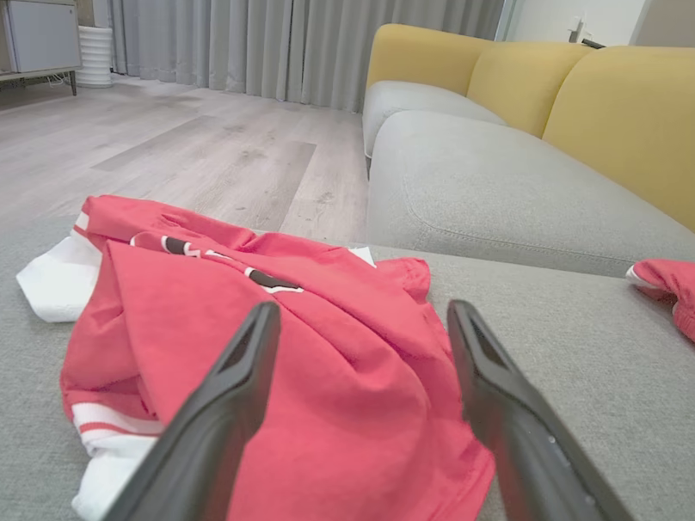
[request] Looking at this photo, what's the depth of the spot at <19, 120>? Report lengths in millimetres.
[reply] about 1911 millimetres
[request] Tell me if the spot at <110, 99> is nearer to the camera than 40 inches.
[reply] no
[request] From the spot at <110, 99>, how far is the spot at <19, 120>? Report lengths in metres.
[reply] about 0.751 metres
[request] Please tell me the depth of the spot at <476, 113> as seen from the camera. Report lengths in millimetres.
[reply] about 1803 millimetres
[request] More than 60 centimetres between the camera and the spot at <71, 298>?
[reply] no
